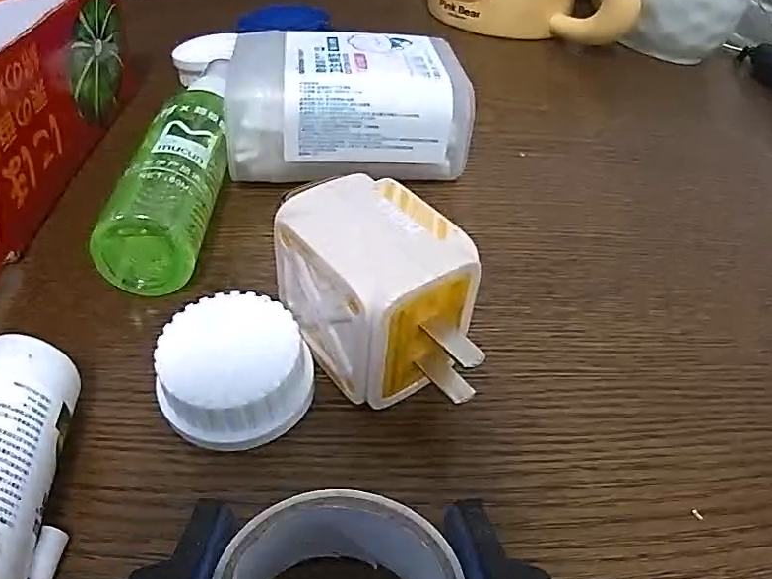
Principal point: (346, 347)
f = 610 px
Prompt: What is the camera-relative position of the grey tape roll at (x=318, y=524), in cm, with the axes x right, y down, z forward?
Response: (-0.4, 3.3, 11.5)

